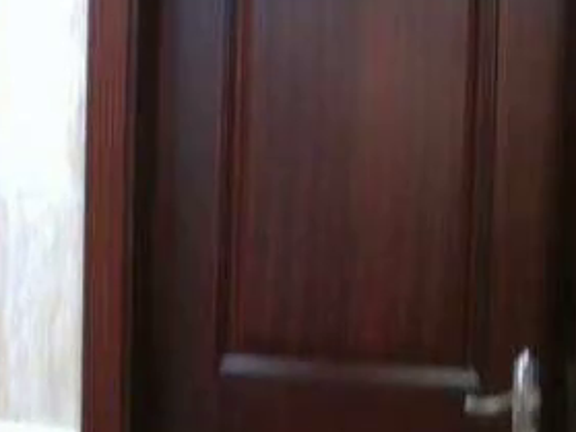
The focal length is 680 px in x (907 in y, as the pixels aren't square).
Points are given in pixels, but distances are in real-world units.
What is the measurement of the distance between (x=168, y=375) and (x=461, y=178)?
539 millimetres

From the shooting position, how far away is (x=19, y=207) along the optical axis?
1071 millimetres

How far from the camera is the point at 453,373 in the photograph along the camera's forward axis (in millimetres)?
1074

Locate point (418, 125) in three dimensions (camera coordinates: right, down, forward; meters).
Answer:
(0.210, -0.107, 1.108)

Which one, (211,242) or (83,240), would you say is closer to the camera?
(83,240)

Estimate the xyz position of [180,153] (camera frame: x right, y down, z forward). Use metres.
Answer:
(-0.179, -0.075, 1.143)

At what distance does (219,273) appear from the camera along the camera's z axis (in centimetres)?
112.5

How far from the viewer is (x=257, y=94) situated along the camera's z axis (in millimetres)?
1137

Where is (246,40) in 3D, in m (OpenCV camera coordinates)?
(-0.068, -0.213, 1.143)

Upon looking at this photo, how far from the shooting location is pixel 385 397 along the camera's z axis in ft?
3.557

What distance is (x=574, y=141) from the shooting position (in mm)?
1033

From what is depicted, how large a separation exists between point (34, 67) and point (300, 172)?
439mm

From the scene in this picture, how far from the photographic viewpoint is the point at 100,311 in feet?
3.359

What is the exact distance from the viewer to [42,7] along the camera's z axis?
1092 millimetres

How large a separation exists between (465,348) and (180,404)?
475 mm

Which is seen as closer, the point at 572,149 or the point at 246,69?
the point at 572,149

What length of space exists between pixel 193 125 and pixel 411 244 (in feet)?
1.283

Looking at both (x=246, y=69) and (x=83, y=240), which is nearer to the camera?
(x=83, y=240)

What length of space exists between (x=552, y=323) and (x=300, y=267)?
405 millimetres

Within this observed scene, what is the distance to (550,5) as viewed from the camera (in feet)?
3.587

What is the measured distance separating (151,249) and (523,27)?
0.654 meters
